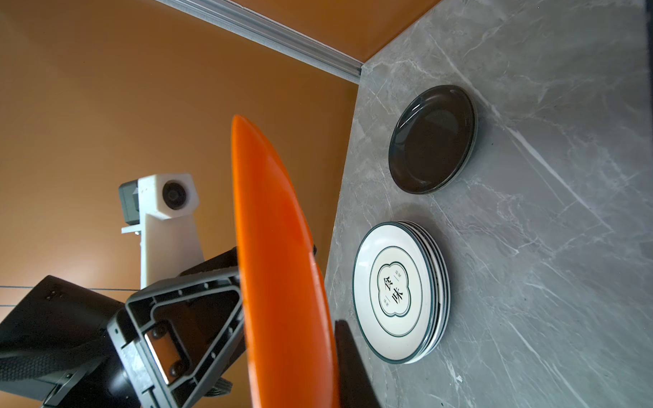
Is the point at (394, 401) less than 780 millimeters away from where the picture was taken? yes
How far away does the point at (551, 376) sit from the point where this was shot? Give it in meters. 0.215 meters.
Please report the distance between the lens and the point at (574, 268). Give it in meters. About 0.210 meters.
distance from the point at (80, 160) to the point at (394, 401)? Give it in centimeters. It's about 71.4 centimeters.
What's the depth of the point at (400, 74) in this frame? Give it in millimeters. Around 473 millimeters.
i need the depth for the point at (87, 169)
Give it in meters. Approximately 0.495 meters.
